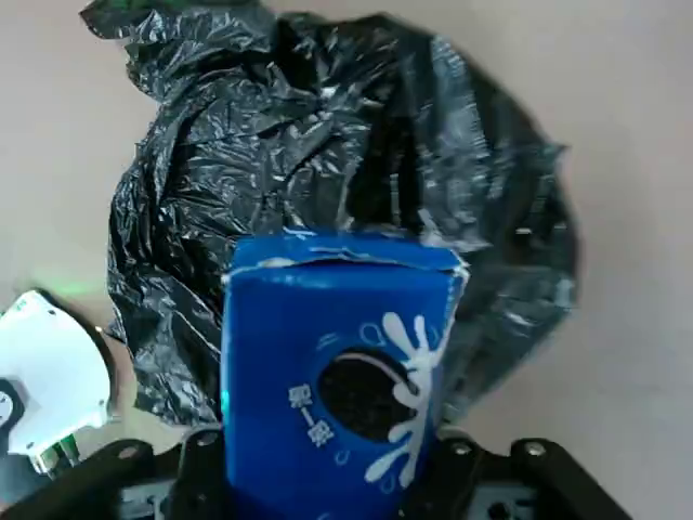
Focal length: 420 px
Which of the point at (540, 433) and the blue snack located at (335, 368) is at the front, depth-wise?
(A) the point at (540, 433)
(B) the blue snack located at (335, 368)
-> B
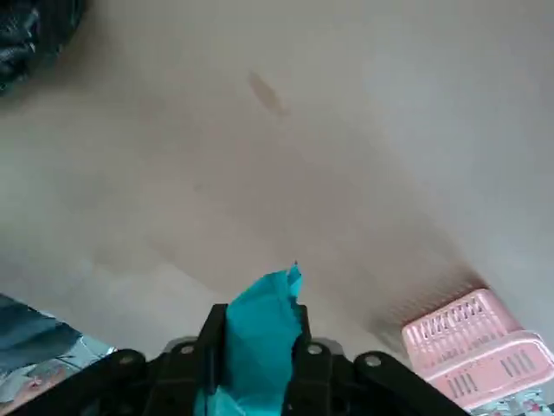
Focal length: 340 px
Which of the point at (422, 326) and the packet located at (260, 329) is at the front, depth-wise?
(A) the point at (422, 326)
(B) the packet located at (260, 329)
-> B
